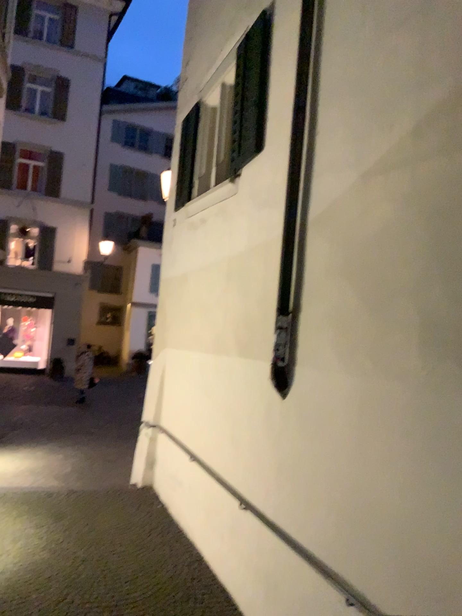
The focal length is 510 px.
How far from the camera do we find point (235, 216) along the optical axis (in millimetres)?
4926

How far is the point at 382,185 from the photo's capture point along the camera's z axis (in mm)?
2809

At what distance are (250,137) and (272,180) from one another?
0.73 m

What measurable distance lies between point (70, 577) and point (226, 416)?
1902 millimetres

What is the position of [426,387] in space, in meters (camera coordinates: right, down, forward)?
(0.90, 0.40, 2.37)

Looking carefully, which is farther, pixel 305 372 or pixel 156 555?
pixel 156 555

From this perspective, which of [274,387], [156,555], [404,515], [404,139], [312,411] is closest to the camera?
[404,515]

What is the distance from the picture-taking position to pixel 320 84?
3.57 m

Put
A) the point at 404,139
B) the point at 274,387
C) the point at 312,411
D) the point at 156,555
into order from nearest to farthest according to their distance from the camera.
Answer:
the point at 404,139
the point at 312,411
the point at 274,387
the point at 156,555

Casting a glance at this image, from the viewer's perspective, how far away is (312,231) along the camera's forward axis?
3.50 metres

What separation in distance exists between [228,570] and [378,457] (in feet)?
7.59

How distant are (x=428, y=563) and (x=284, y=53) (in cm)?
372

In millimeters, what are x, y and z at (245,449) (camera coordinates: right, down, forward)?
(125, 1211, 4180)

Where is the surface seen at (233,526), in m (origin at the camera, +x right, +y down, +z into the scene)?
(0.03, 1.87, 4.24)

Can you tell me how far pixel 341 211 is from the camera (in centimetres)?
319

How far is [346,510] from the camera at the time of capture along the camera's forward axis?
284 centimetres

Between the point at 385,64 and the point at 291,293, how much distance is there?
4.97 ft

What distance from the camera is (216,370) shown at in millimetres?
4996

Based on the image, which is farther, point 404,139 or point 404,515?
point 404,139

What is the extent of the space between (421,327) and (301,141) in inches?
69.4

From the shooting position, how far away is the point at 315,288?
3.41 m

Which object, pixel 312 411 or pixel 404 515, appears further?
pixel 312 411

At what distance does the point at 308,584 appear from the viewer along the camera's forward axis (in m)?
3.10
